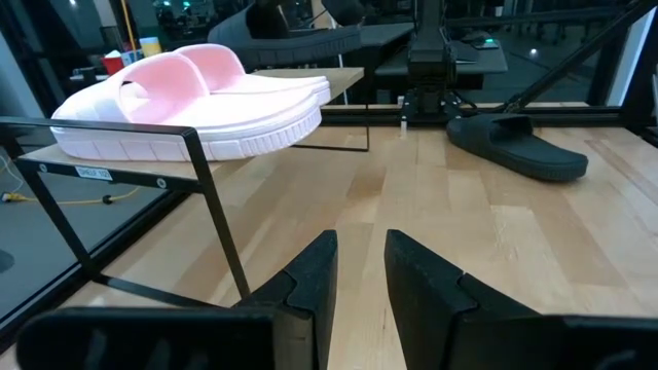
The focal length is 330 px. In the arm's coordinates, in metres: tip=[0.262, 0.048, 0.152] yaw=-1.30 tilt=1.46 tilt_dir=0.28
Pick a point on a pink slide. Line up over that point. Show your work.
Pink slide: at (250, 124)
Spot straight below the gripper: below the picture
Offset right in the picture ≈ -0.065 m
Offset up in the picture ≈ 0.129 m
Picture right, in the arm's axes = (cos(yaw), sin(yaw)) = (cos(-1.30), sin(-1.30)) = (0.267, -0.964)
Picture up, in the arm's axes = (-sin(yaw), cos(yaw)) = (0.964, 0.267)
Move = offset right · picture right + offset up · picture up = -0.065 · (0.267, -0.964) + 0.129 · (0.964, 0.267) = (0.107, 0.097) m
Target = tip + move = (0.262, 0.048) + (0.107, 0.097) = (0.369, 0.145) m
Length of the move = √(0.107² + 0.097²) = 0.144 m
Lined up already (within 0.02 m)? 0.144 ≥ 0.02, so no
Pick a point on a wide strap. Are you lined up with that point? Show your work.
Wide strap: at (213, 58)
Spot straight below the gripper: below the picture
Offset right in the picture ≈ -0.137 m
Offset up in the picture ≈ 0.293 m
Picture right, in the arm's axes = (cos(yaw), sin(yaw)) = (cos(-1.30), sin(-1.30)) = (0.267, -0.964)
Picture up, in the arm's axes = (-sin(yaw), cos(yaw)) = (0.964, 0.267)
Move = offset right · picture right + offset up · picture up = -0.137 · (0.267, -0.964) + 0.293 · (0.964, 0.267) = (0.246, 0.210) m
Target = tip + move = (0.262, 0.048) + (0.246, 0.210) = (0.508, 0.258) m
Length of the move = √(0.246² + 0.210²) = 0.323 m
Lined up (within 0.02 m)? 0.323 ≥ 0.02, so no
